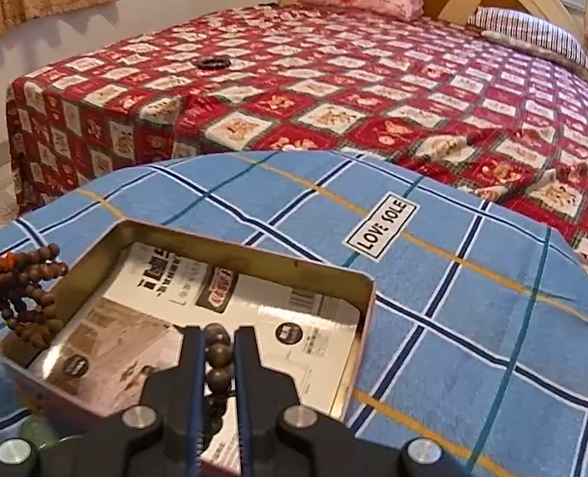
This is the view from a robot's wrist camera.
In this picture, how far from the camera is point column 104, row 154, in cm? The estimated depth of point column 104, row 154 from the camera is 77.2 cm.
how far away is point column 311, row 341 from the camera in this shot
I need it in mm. The range from the camera to point column 311, row 341 is 271 mm.
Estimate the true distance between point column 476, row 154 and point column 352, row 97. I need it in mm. distance from point column 476, row 154 to point column 352, row 97 is roughly 239 mm
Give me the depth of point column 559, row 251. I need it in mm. In camera coordinates, point column 559, row 251 has a depth of 339 mm.
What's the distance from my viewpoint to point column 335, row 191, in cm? The camera is separated from point column 335, row 191 by 40.1 cm.
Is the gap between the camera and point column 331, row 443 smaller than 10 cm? Yep
